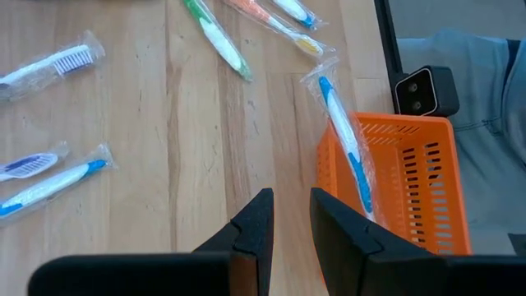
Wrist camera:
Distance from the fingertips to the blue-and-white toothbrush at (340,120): 104mm.
